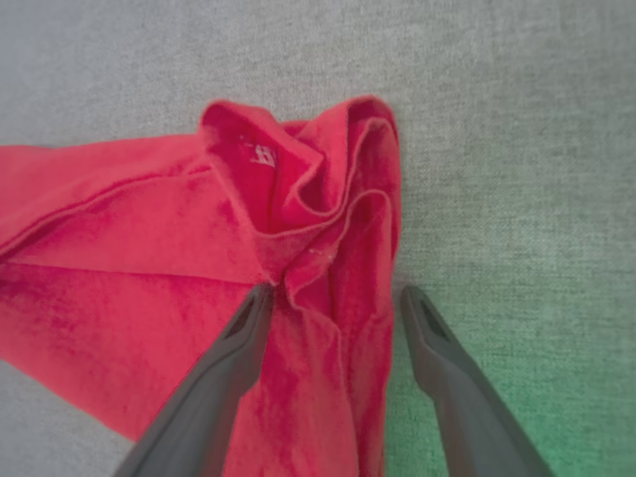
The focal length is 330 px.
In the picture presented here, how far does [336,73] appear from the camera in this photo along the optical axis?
0.116m

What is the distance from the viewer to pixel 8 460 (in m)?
0.168

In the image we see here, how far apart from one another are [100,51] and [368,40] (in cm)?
14.4

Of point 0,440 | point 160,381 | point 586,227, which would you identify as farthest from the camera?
point 0,440

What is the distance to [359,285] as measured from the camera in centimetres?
9.9

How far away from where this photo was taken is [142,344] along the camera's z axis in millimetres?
128

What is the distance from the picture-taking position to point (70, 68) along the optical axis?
179 mm

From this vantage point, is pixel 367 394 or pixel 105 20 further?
pixel 105 20

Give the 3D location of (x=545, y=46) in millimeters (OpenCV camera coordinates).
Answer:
(68, -57, 93)

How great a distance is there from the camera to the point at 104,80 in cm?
16.3

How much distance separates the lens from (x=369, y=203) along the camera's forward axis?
0.100 metres

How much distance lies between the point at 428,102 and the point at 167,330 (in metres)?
0.121

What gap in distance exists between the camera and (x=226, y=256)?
0.113m

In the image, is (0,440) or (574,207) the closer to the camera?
(574,207)

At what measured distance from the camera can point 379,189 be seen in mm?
98

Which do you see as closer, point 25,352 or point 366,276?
point 366,276

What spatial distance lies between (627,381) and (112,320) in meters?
0.171

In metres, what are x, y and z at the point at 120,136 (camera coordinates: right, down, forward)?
(-0.090, -0.046, 0.152)

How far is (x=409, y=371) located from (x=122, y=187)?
12.1 cm

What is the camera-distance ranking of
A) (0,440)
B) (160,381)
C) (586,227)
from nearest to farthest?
(586,227)
(160,381)
(0,440)

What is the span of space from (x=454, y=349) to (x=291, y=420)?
2.37 inches

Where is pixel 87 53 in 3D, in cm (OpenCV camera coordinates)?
(-12.2, -9.8, 17.5)

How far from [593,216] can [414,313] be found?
2.12 inches
